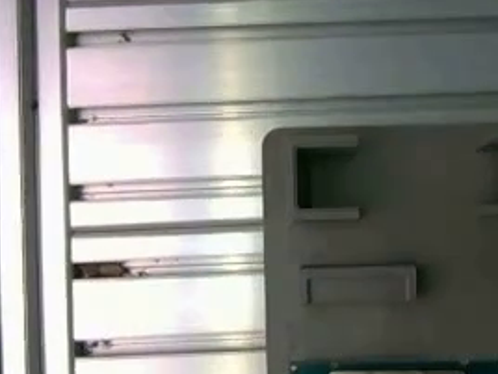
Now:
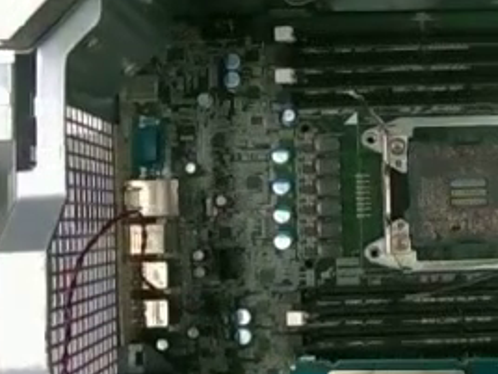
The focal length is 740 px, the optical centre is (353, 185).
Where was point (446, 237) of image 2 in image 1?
out of view
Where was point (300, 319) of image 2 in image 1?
out of view
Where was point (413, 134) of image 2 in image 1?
out of view
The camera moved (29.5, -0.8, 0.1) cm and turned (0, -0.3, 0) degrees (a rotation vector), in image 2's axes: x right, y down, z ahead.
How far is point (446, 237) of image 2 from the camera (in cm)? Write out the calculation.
Same point in image 1: out of view, so can't triangulate
Estimated depth ≈ 36.3 cm
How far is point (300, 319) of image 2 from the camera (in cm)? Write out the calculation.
Same point in image 1: out of view, so can't triangulate
Estimated depth ≈ 34.5 cm
